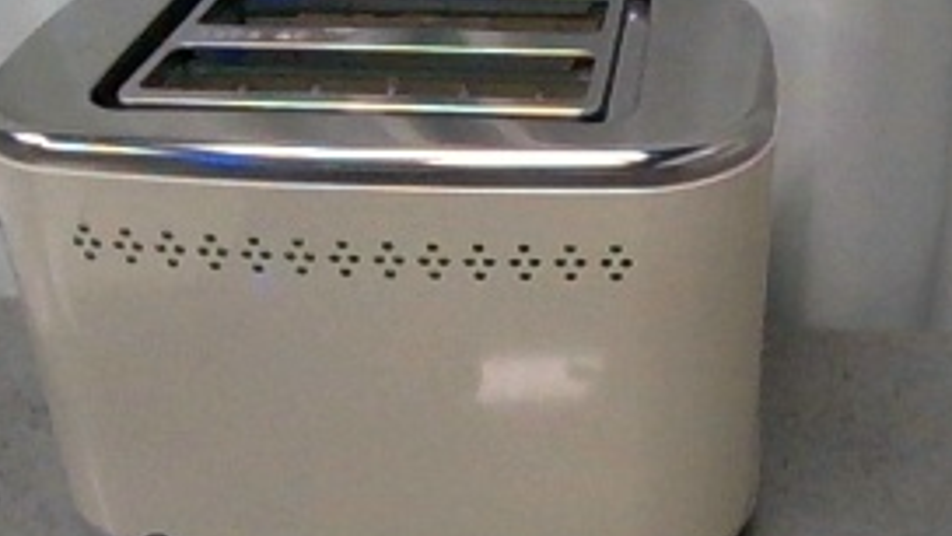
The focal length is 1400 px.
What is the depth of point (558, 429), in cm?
44.3
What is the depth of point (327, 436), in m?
0.45
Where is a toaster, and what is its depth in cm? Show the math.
Pixel: (386, 246)
Opposite edges: (19, 282), (764, 282)
Apparent size = 764 - 19 = 745 px
True size ≈ 23.5 cm
Depth = focal length * true size / apparent size = 1400 * 23.5 / 745 = 44.2 cm
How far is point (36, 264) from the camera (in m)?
0.43
